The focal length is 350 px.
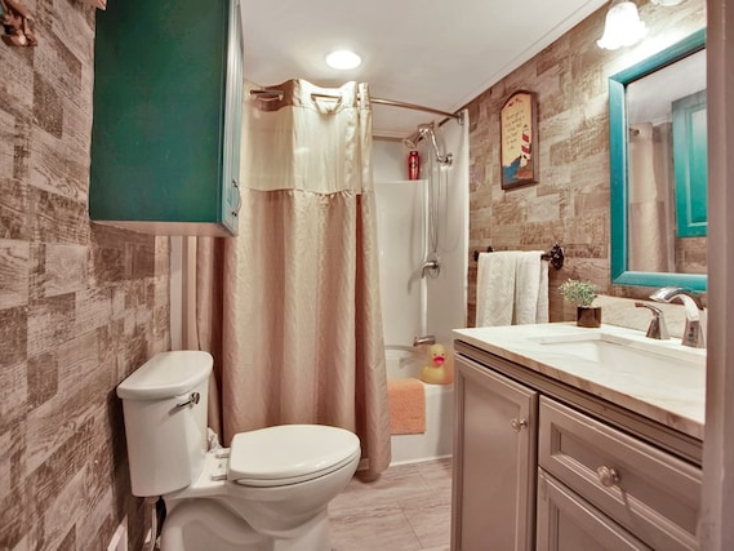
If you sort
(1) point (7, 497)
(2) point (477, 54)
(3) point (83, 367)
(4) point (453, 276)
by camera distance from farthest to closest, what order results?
(4) point (453, 276)
(2) point (477, 54)
(3) point (83, 367)
(1) point (7, 497)

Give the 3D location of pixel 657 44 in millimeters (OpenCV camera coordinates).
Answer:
(956, -762, 1185)

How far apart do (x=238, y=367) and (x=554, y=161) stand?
5.72ft

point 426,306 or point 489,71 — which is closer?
point 489,71

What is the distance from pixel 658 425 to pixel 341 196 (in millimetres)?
1543

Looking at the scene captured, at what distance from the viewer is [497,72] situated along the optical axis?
1854mm

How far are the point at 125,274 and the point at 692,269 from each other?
5.74ft

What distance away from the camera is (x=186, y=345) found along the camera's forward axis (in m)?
1.68

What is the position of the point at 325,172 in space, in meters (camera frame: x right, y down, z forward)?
(-0.22, -0.55, 1.84)

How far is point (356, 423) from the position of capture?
1956 mm

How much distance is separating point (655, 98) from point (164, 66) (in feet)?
4.97

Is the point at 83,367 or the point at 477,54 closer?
the point at 83,367

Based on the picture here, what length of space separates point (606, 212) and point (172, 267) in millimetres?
1853

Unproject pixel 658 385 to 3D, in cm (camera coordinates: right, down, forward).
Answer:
(58, 22, 71)

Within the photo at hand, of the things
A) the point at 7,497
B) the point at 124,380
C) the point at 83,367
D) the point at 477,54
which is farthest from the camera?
the point at 477,54

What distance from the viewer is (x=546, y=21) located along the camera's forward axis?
146cm

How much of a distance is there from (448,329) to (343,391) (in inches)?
34.9

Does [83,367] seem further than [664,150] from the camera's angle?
No

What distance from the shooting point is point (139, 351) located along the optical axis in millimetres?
1223

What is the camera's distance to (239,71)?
45.2 inches

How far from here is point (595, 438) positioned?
0.71 m

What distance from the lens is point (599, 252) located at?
136 cm

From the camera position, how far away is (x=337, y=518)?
1.59m
